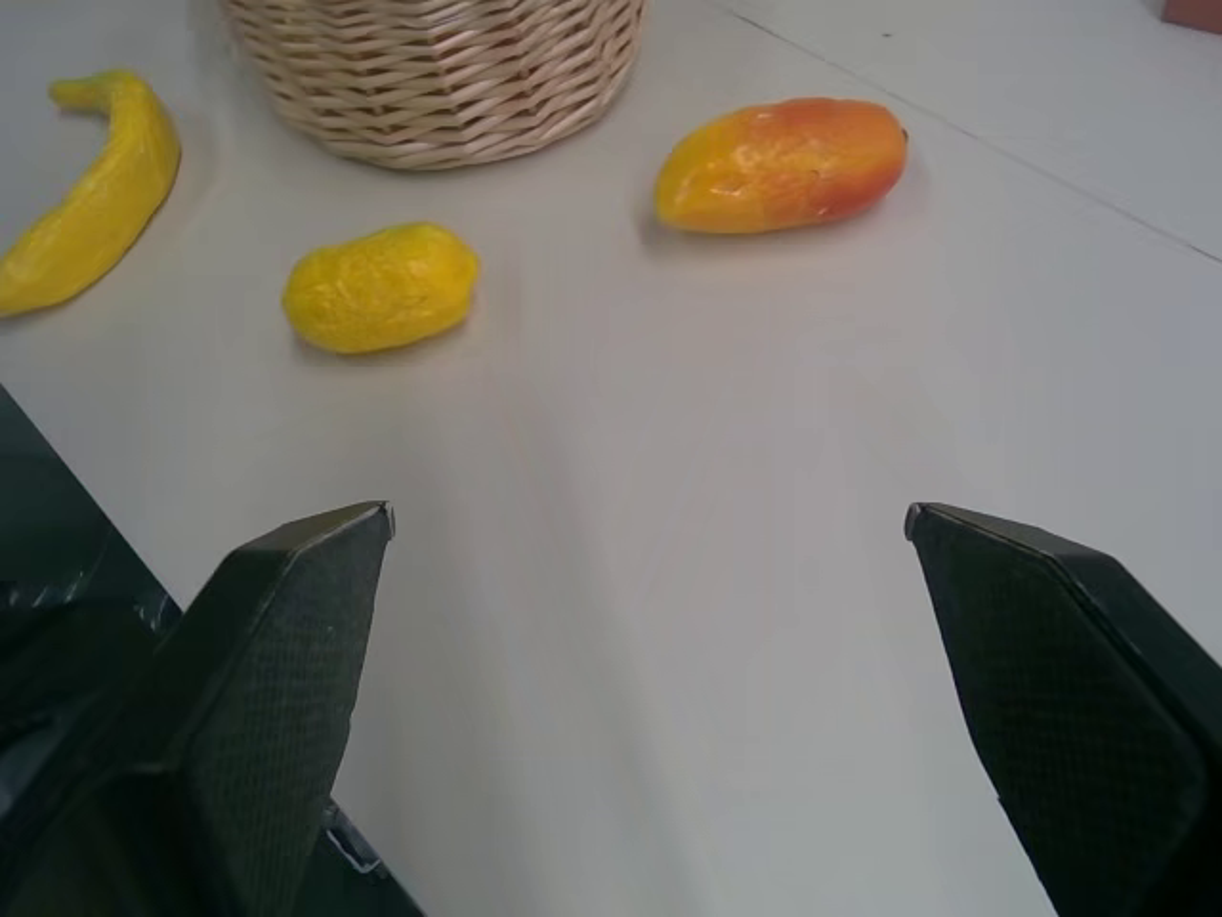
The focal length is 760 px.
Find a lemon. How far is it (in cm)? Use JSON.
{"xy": [379, 289], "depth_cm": 28.2}
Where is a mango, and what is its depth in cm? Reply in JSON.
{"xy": [779, 165], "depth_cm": 30.0}
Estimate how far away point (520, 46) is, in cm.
30.2
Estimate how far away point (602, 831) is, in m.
0.22
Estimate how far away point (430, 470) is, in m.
0.29
